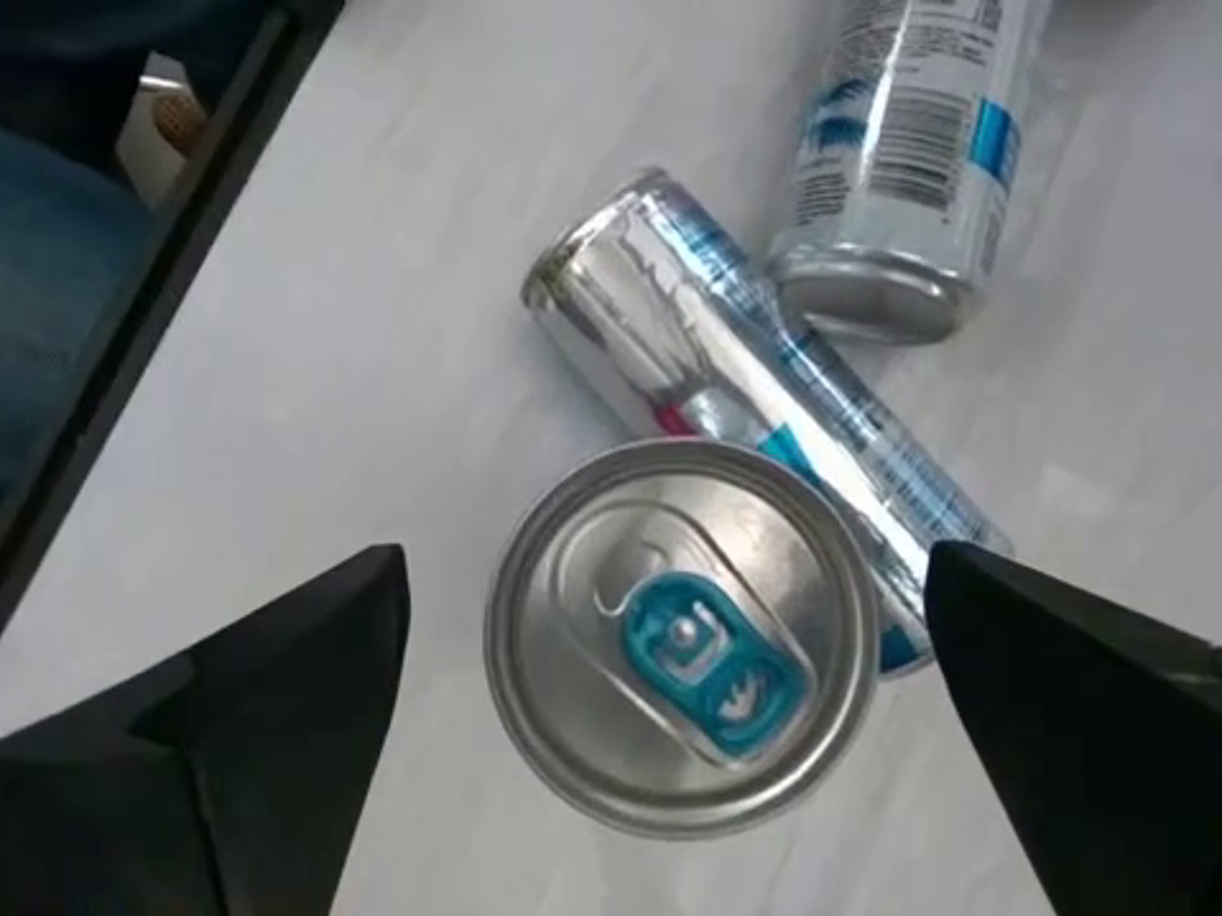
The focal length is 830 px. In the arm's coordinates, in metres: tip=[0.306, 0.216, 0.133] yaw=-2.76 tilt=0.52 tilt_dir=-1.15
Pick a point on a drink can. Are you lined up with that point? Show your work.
Drink can: at (649, 297)
Spot straight below the gripper: (661, 599)
Offset right in the picture ≈ 0.003 m
Offset up in the picture ≈ 0.074 m
Picture right, in the arm's axes = (cos(yaw), sin(yaw)) = (cos(-2.76), sin(-2.76)) = (-0.928, -0.372)
Picture up, in the arm's axes = (-sin(yaw), cos(yaw)) = (0.372, -0.928)
Move = offset right × picture right + offset up × picture up = 0.003 × (-0.928, -0.372) + 0.074 × (0.372, -0.928) = (0.025, -0.070) m
Goal = tip + move = (0.306, 0.216) + (0.025, -0.070) = (0.331, 0.146) m
Distance to move = √(0.025² + (-0.070)²) = 0.074 m
Lined up (within 0.02 m)? 0.074 ≥ 0.02, so no
